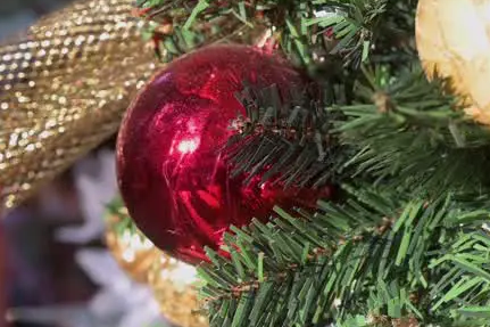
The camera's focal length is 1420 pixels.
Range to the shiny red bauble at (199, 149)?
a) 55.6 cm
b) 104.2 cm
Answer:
a
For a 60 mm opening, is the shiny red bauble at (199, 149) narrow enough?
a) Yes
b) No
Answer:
b
